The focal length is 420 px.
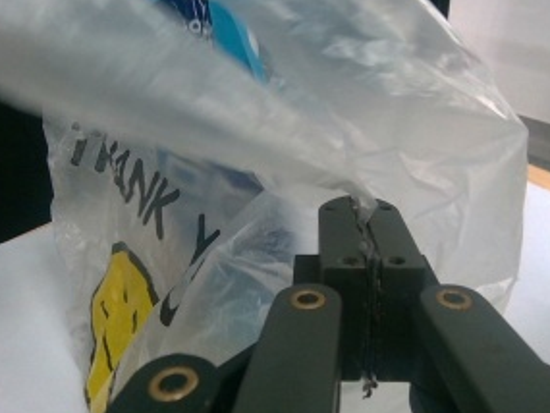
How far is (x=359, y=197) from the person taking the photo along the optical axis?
12.0 cm

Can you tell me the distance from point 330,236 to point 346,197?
1.31 inches

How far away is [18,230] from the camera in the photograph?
1181 millimetres

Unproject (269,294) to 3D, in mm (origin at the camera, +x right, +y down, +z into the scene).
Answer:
(-1, 24, 118)

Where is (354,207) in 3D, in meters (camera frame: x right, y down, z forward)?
(0.022, 0.000, 0.113)

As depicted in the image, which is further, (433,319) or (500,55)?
(500,55)

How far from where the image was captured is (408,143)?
0.14 meters

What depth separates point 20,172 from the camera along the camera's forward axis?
1131 mm

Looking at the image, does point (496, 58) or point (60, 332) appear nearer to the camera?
point (60, 332)

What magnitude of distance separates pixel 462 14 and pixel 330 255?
1892 millimetres

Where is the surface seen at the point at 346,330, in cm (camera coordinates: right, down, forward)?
(1.4, 2.4, 7.9)

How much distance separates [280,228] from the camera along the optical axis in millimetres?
123

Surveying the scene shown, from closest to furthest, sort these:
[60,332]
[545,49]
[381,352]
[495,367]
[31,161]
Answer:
[495,367]
[381,352]
[60,332]
[31,161]
[545,49]

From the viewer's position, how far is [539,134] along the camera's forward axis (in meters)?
1.59

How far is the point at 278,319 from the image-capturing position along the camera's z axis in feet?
0.22

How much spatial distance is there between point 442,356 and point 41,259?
16.99 inches

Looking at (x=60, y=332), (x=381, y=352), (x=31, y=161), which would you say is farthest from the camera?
(x=31, y=161)

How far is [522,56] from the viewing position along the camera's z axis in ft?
5.00

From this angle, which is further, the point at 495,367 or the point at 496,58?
the point at 496,58

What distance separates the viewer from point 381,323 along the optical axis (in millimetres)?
79

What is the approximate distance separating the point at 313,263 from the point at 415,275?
0.02 m

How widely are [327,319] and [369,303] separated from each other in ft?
0.06

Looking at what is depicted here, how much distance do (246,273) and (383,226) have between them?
0.04 meters
